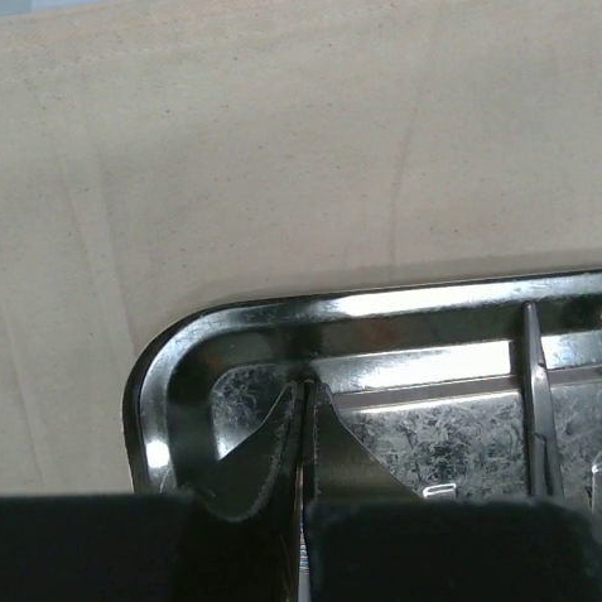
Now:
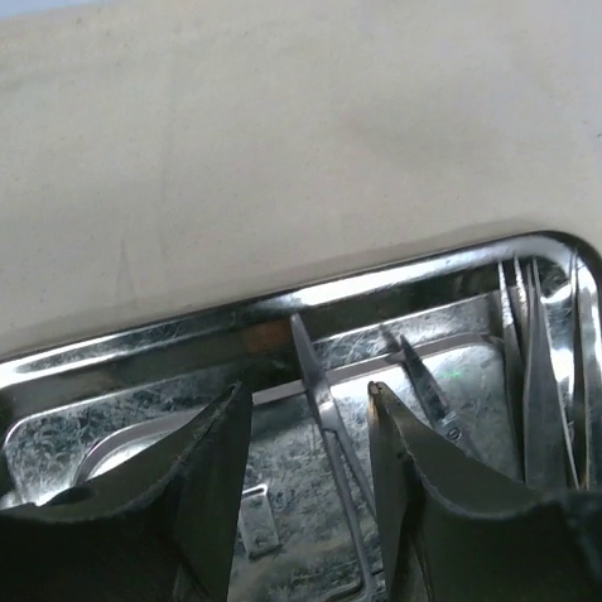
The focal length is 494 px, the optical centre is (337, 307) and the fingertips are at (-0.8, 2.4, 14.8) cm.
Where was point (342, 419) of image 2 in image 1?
[555, 427]
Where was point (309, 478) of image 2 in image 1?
[502, 484]
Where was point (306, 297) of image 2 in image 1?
[544, 287]
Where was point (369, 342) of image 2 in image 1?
[597, 347]
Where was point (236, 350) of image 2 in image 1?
[460, 331]
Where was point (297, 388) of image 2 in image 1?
[511, 383]
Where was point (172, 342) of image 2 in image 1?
[399, 313]
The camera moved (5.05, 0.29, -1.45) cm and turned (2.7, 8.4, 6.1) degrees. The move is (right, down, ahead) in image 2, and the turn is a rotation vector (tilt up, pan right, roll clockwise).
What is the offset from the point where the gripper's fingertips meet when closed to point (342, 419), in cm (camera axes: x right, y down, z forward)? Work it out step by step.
Match in image 1: (555, 427)
Lens distortion: small
Corrected for the turn = (555, 427) rotated by (-2.7, -8.4, -6.1) degrees = (487, 426)
Shift in x = 487 - 342 = 145 px
Pixels from centre = 487 - 337 = 150 px
Depth = (focal length * move right - pixels from centre * move ahead) / shift = (494 * 5.05 - 150 * (-1.45)) / 145 = (2494.7 - (-217.5)) / 145 = 2712.2 / 145 = 18.7 cm
Right of the camera = (x - centre x) * depth / focal length = (342 - 337) * 18.7 / 494 = 0.2 cm
Down from the camera = (y - centre y) * depth / focal length = (419 - 307) * 18.7 / 494 = 4.2 cm
From the fingertips = (right, down, depth) - fingertips = (0.2, 4.2, 18.7) - (-0.8, 2.4, 14.8) = (1.0, 1.8, 3.9) cm
Would closing now pinch that exact spot? no
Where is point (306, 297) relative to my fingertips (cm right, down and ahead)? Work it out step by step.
Match in image 1: (544, 287)
Lens distortion: small
Corrected for the turn = (544, 287) rotated by (-2.7, -8.4, -6.1) degrees = (461, 294)
Shift in x = 461 - 306 = 155 px
Pixels from centre = 461 - 337 = 124 px
Depth = (focal length * move right - pixels from centre * move ahead) / shift = (494 * 5.05 - 124 * (-1.45)) / 155 = (2494.7 - (-179.8)) / 155 = 2674.5 / 155 = 17.3 cm
Right of the camera = (x - centre x) * depth / focal length = (306 - 337) * 17.3 / 494 = -1.1 cm
Down from the camera = (y - centre y) * depth / focal length = (297 - 307) * 17.3 / 494 = -0.4 cm
From the fingertips = (right, down, depth) - fingertips = (-1.1, -0.4, 17.3) - (-0.8, 2.4, 14.8) = (-0.3, -2.8, 2.5) cm
Would closing now pinch that exact spot? no
